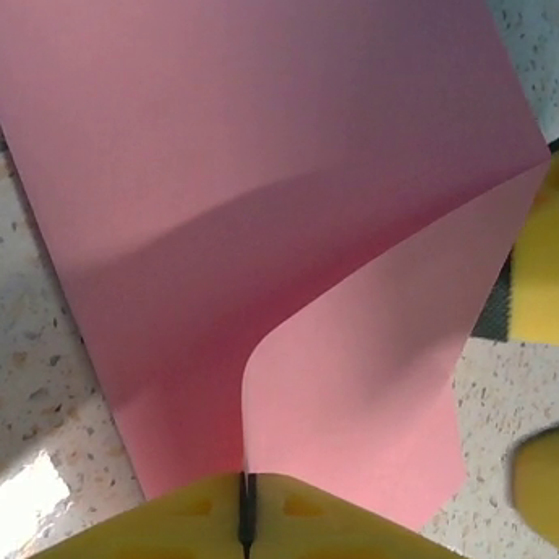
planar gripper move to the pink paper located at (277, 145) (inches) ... 0.2 right and 1.5 up
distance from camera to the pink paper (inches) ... 5.0
